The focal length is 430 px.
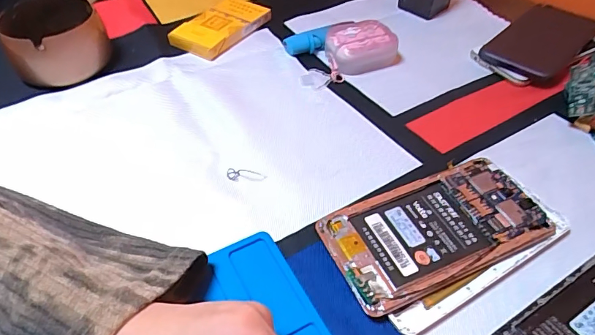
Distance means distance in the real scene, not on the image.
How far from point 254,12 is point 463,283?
1.163 feet

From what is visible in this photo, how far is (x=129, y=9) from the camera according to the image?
48.7cm

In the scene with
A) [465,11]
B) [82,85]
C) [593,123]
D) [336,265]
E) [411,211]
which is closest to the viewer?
[336,265]

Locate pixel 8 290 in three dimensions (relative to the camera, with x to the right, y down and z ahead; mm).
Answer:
(-141, 60, 211)

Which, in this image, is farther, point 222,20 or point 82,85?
point 222,20

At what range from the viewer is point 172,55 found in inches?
17.08

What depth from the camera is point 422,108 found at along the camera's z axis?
37.8cm

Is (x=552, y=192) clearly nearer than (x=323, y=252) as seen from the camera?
No

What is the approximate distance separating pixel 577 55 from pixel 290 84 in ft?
0.885

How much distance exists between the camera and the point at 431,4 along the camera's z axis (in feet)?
1.594

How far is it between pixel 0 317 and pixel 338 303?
176mm

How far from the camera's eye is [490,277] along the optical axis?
0.261 metres

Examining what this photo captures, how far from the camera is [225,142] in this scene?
34.2cm

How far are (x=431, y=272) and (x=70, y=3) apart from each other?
412 mm

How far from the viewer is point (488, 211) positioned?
28.2 centimetres

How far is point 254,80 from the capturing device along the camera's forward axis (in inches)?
16.17

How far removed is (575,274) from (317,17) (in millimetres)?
374

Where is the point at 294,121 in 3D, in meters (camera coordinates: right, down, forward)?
(-0.003, -0.039, 0.367)

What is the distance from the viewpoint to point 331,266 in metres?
0.265

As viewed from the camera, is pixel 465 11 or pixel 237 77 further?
pixel 465 11

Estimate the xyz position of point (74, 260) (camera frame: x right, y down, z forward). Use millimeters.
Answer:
(-114, 47, 220)

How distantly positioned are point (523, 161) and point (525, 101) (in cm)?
7.7

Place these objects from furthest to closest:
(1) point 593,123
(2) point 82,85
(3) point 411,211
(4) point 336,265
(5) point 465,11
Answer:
1. (5) point 465,11
2. (2) point 82,85
3. (1) point 593,123
4. (3) point 411,211
5. (4) point 336,265
